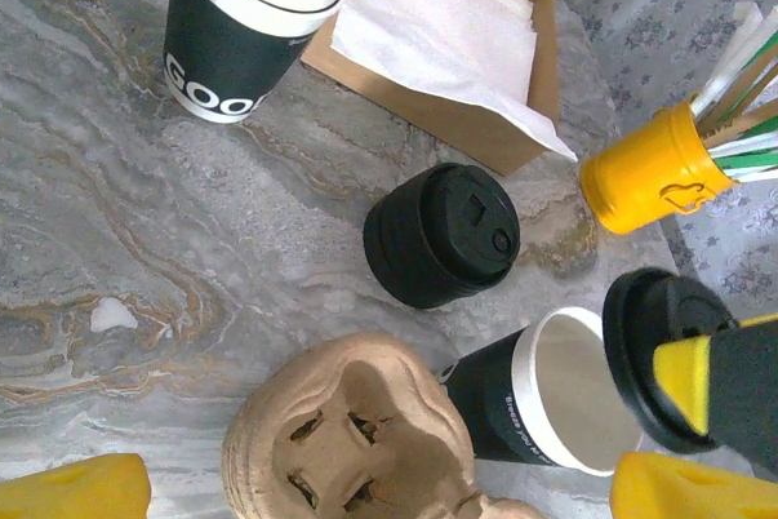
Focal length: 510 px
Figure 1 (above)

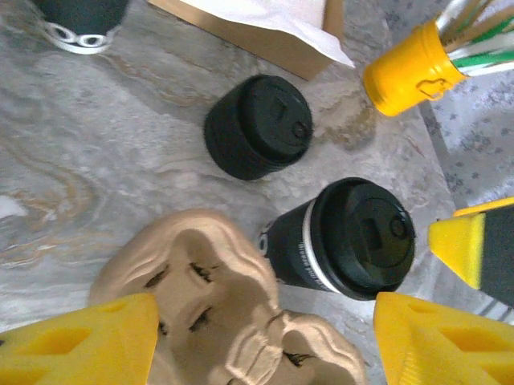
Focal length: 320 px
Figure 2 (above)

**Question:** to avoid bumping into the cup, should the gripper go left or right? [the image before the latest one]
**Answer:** left

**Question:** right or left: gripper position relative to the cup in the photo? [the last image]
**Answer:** right

